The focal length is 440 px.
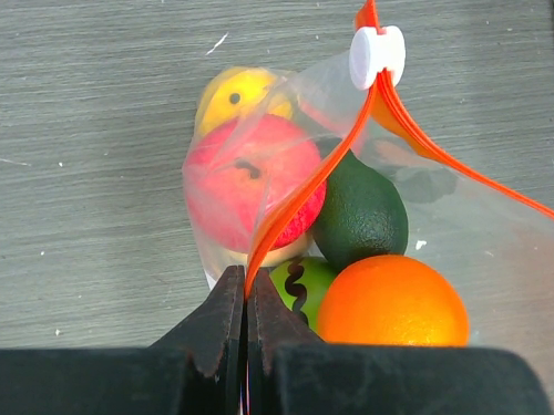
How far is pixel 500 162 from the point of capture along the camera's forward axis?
0.395 meters

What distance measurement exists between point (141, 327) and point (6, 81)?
0.732 feet

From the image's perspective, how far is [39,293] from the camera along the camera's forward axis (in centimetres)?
33.3

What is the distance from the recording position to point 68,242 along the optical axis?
337mm

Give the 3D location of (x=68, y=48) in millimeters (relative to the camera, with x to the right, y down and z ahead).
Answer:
(-166, -127, 338)

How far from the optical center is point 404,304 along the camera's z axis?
222 millimetres

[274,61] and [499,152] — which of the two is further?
[499,152]

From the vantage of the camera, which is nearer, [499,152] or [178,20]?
[178,20]

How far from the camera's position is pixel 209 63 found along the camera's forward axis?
0.356 meters

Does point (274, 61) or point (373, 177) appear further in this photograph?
point (274, 61)

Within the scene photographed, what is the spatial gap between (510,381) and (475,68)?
1.351 ft

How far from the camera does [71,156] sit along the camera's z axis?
338mm

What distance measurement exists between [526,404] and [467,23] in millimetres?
423

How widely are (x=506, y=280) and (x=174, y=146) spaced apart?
0.314m

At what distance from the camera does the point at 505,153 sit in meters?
0.396

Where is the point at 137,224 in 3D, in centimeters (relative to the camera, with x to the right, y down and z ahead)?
(-11.3, 1.3, 34.6)

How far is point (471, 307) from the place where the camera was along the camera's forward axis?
39.1 cm
